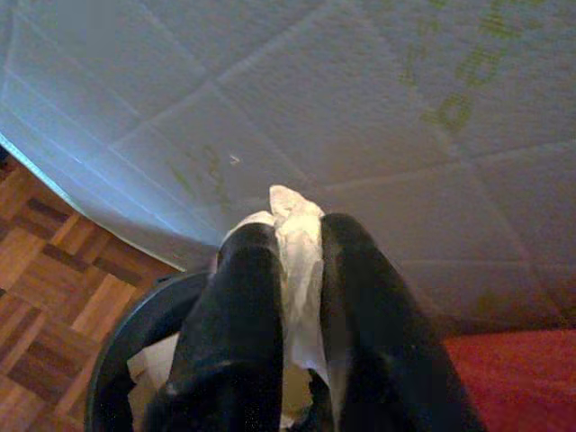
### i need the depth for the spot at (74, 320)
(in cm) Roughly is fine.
77 cm

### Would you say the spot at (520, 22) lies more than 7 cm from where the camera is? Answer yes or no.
yes

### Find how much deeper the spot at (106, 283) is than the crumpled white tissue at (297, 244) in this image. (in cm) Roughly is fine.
71 cm

